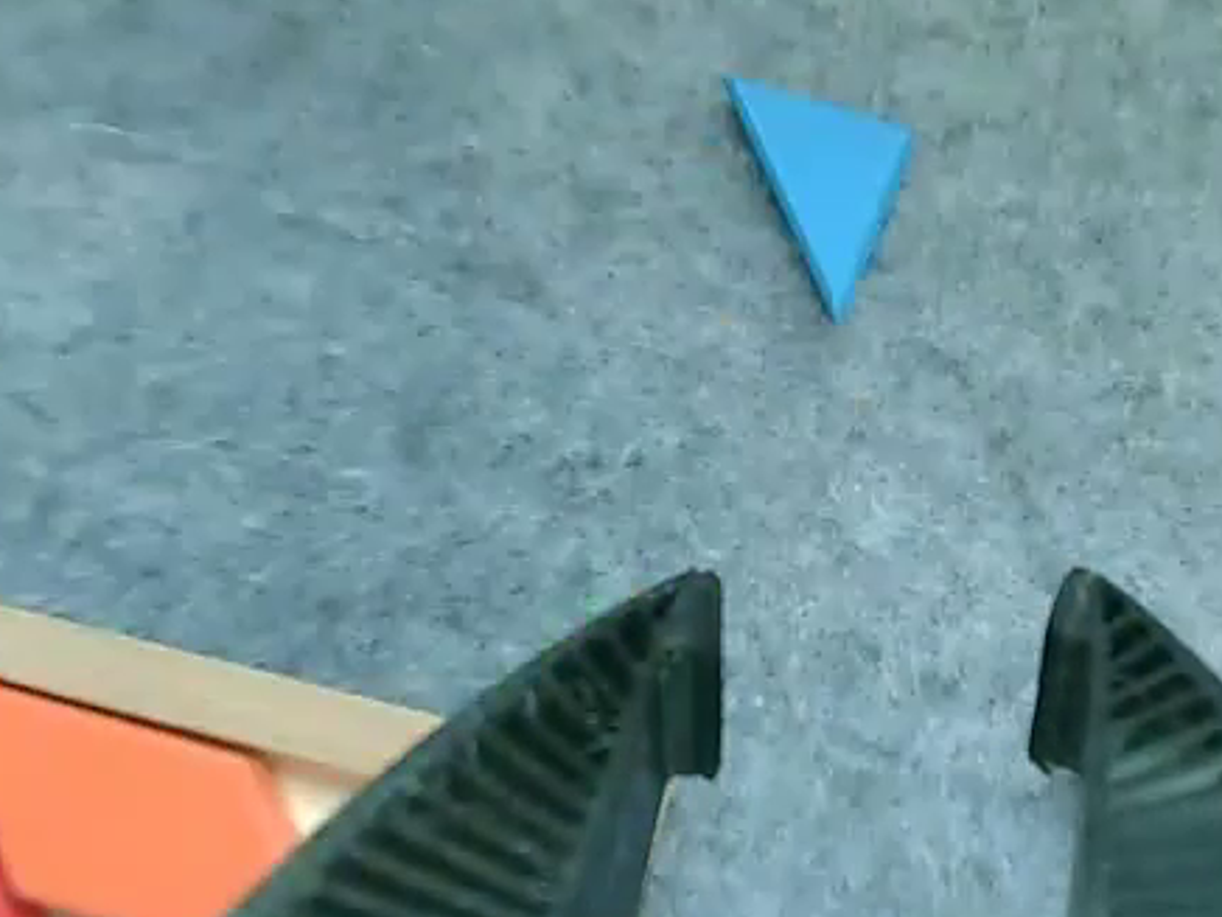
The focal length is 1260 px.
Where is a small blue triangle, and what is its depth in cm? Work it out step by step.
Position in the image: (831, 161)
Endpoints: (780, 202), (910, 142)
Apparent size = √((910 − 780)² + (202 − 142)²) = 143 px
True size ≈ 2.4 cm
Distance = focal length × true size / apparent size = 1260 × 2.4 / 143 = 21.1 cm
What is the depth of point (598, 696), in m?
0.11
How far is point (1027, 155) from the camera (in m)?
0.22
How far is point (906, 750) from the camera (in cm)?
18.9
